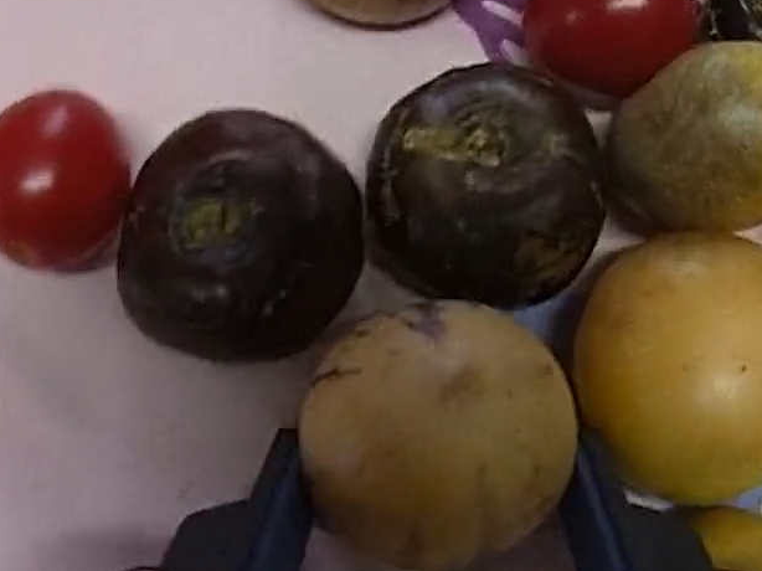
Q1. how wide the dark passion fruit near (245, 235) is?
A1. 40 mm

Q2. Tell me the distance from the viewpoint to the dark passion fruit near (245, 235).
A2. 115 mm

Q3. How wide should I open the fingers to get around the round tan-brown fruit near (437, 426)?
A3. 40 mm

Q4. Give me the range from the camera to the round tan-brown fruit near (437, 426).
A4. 100 mm

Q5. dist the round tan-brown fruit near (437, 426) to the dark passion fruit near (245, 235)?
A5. 42 mm

